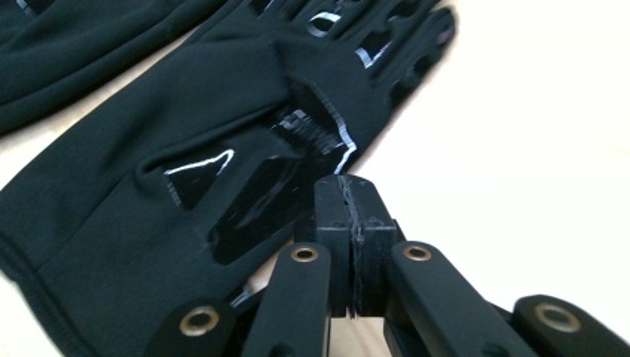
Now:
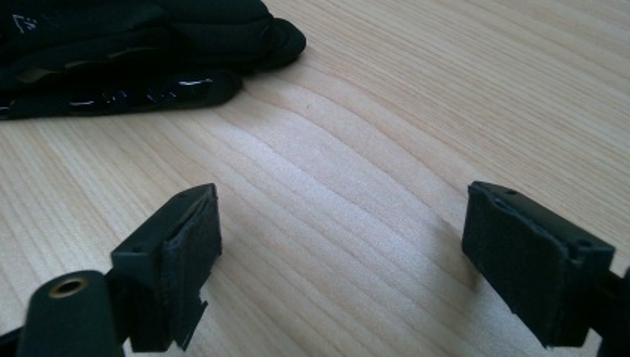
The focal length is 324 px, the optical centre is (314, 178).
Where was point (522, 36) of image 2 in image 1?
out of view
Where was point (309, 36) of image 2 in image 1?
out of view
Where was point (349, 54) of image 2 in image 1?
out of view
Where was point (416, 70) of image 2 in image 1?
out of view
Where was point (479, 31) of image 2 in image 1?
out of view
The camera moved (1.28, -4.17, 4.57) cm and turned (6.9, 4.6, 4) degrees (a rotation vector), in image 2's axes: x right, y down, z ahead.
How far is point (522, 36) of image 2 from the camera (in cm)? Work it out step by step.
Same point in image 1: out of view, so can't triangulate
Depth by eye ~ 15.4 cm
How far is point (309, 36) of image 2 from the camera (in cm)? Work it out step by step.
Same point in image 1: out of view, so can't triangulate
Depth by eye ~ 15.3 cm
